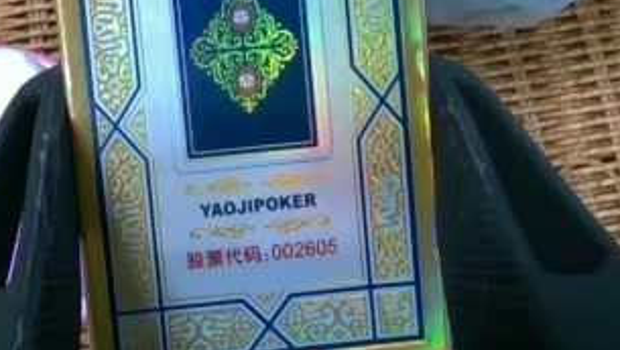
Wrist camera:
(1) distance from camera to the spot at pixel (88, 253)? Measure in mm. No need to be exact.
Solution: 101
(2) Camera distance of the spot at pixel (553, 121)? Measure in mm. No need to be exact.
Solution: 254
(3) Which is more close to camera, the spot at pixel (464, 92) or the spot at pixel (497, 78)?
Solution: spot at pixel (464, 92)
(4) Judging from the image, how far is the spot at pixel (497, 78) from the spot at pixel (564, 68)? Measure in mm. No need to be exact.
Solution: 24
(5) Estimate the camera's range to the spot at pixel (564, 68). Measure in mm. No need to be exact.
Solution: 257
